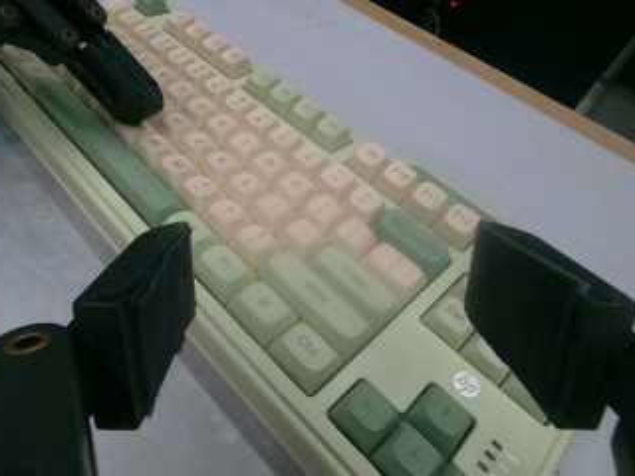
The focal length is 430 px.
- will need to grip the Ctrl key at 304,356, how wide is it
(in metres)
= 0.021
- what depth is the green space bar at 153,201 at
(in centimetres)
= 18.7
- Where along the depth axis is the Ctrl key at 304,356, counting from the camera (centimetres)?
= 15.1
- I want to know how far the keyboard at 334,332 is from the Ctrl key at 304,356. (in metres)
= 0.016
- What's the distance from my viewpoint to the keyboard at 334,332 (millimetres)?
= 160
